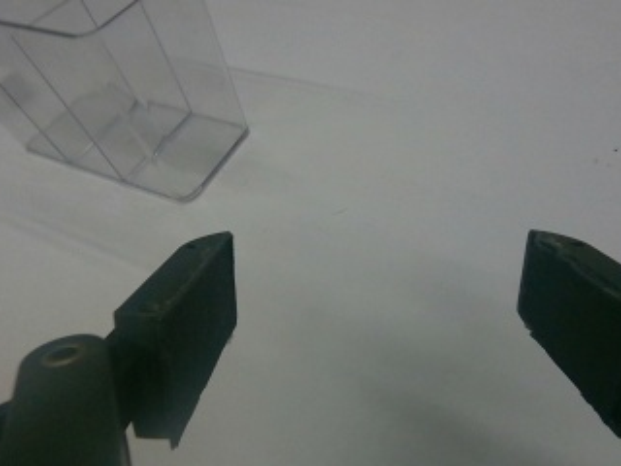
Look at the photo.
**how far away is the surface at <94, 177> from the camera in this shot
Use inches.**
9.2

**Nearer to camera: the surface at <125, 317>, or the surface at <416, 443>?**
surface at <125, 317>

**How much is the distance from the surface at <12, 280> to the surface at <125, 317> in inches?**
6.8

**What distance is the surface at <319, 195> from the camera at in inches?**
7.9

